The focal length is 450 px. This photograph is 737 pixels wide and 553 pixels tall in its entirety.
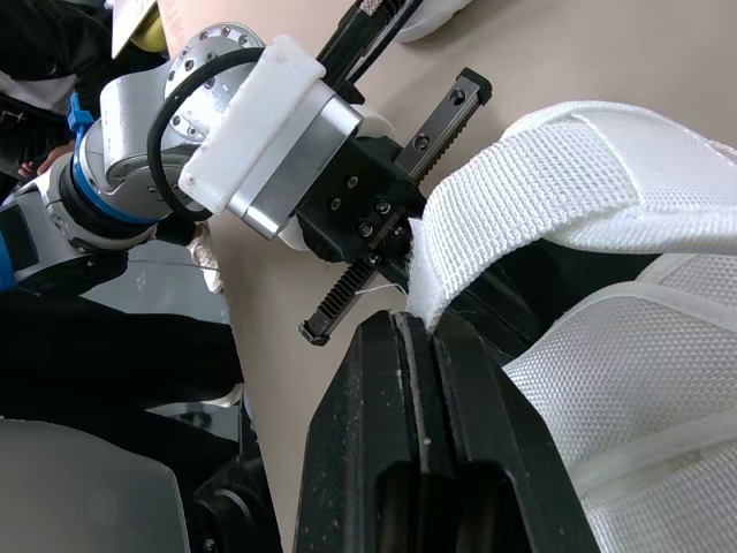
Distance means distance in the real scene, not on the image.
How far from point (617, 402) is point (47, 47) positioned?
1.31 meters

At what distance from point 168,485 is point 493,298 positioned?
258 mm

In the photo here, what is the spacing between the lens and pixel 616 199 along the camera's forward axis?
2.72 inches

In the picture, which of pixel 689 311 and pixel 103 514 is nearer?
pixel 689 311

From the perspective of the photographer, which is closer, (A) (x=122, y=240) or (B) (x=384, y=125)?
(B) (x=384, y=125)

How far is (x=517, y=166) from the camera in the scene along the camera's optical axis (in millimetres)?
75

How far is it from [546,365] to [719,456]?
0.04 metres

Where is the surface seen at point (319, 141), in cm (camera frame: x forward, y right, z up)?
(11.9, -1.3, 3.6)

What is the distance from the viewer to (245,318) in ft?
1.05

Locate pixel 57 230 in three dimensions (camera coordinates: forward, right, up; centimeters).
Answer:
(27.3, -19.1, 2.9)

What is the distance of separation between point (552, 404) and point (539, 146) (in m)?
0.07

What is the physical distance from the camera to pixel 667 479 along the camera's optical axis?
87mm

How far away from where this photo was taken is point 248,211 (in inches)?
4.79

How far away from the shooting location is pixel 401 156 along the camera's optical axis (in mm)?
165

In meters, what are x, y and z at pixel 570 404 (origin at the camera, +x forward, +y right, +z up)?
(0.113, 0.050, -0.032)

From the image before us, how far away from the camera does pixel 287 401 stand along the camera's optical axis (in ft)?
0.92

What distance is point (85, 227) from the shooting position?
0.861 feet

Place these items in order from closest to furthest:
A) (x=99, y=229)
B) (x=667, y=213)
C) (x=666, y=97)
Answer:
(x=667, y=213), (x=666, y=97), (x=99, y=229)

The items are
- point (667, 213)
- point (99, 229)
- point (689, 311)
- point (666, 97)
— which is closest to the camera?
point (667, 213)

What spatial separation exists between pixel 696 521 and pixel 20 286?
34.8cm

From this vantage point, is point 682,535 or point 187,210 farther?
point 187,210

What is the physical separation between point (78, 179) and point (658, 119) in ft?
0.87

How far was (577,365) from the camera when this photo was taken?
11.6cm
